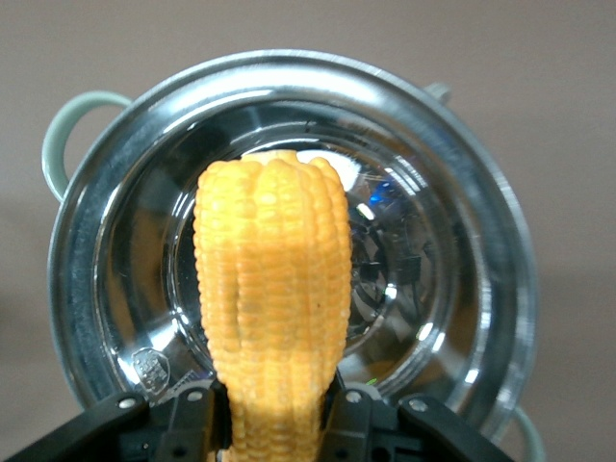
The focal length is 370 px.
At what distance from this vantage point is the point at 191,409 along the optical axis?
0.108m

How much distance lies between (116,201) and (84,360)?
8.7cm

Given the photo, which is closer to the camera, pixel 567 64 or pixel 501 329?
pixel 501 329

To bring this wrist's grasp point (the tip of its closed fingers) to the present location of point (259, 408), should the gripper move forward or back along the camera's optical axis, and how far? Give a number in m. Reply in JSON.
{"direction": "back", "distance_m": 0.052}

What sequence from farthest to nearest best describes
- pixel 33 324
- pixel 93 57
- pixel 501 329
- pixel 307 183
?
pixel 33 324 > pixel 93 57 > pixel 501 329 > pixel 307 183

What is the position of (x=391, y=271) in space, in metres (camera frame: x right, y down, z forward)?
(0.053, 0.026, 0.246)

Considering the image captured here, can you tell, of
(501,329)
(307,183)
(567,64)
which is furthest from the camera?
(567,64)

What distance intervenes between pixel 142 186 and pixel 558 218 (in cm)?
29.0

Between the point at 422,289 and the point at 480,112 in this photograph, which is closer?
the point at 422,289

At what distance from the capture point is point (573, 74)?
0.890 ft

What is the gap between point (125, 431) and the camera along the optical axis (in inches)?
4.03

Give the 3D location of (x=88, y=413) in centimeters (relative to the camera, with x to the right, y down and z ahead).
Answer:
(-6.3, 5.1, 10.4)

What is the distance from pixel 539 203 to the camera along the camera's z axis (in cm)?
28.0

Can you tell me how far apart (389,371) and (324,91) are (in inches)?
6.73

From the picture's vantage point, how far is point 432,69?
285 mm

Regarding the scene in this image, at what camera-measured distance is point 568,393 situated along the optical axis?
0.285m

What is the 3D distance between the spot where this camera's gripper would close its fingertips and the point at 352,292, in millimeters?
104

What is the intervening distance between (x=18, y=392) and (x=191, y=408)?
36.1cm

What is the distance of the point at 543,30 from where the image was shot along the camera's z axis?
0.894 feet

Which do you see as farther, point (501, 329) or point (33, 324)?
point (33, 324)

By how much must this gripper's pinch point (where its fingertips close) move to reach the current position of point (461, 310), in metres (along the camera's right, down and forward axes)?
(0.091, -0.018, 0.034)

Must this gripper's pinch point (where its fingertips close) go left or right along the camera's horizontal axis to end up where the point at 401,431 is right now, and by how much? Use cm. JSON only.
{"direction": "right", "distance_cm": 3.7}

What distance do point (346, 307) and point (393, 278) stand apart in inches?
5.38

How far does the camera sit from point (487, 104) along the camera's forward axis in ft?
0.922

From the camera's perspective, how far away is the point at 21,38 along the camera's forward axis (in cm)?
33.2

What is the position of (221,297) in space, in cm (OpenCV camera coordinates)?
(-2.5, 1.8, 10.4)

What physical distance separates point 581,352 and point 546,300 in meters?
0.048
